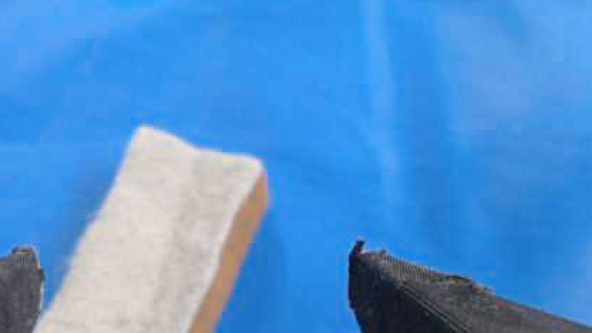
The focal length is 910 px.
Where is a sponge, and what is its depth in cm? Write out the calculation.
Location: (151, 271)
Opposite edges: (78, 238), (226, 302)
Span in the image = sqrt((226 - 78)^2 + (302 - 238)^2) = 161 px
Actual span ≈ 6.2 cm
Distance from the camera = focal length * actual span / span in the image = 910 * 6.2 / 161 = 35.0 cm
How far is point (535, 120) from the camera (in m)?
0.395
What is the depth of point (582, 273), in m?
0.353
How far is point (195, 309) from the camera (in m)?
0.328
